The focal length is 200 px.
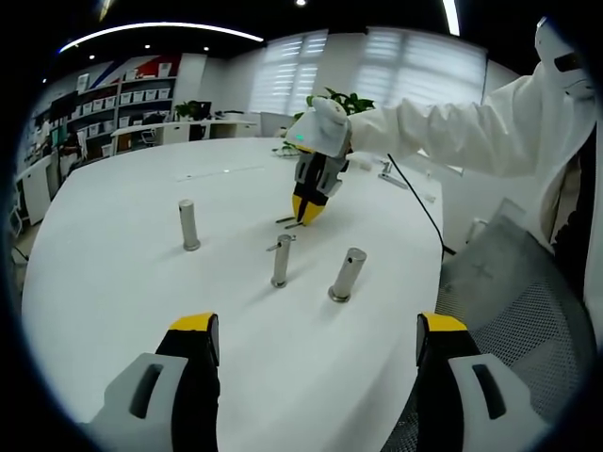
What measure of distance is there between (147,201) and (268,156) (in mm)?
533

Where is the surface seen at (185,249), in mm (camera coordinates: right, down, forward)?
(-172, 26, 225)

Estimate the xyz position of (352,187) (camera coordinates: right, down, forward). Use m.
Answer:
(0.121, -0.133, 0.614)

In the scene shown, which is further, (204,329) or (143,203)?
(143,203)

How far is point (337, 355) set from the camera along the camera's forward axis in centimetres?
15.9

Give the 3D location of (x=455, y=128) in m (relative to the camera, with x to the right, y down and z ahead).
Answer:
(0.219, -0.157, 0.222)

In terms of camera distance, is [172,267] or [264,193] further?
[264,193]

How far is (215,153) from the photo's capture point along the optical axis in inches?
26.94

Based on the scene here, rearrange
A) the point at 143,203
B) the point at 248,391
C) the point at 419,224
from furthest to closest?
the point at 419,224, the point at 143,203, the point at 248,391

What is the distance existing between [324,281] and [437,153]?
0.269 metres

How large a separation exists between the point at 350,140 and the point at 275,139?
113.4 centimetres

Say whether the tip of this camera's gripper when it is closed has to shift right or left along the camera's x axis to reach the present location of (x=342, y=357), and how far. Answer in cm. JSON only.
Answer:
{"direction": "right", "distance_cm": 2.3}

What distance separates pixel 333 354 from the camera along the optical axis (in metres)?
0.159

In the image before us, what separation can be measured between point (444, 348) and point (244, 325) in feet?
0.540

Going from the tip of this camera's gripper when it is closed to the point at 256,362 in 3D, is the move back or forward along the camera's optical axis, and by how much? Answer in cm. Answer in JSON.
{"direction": "forward", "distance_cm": 2.1}

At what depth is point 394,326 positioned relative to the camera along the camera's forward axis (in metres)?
0.199

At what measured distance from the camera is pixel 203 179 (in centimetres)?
43.5

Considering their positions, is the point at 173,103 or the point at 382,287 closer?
the point at 382,287

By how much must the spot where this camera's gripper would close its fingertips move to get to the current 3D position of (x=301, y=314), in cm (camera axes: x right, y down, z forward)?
(-1.6, 2.9, 7.7)

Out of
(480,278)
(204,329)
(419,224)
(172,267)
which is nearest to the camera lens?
(204,329)

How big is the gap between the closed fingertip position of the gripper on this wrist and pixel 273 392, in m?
0.079

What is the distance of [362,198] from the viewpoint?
0.550 metres

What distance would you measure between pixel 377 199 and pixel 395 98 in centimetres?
220.3

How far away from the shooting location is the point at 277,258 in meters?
0.200

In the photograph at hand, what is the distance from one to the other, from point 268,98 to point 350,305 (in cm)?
400.9

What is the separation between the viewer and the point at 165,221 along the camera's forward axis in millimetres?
259

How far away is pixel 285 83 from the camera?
9.241 ft
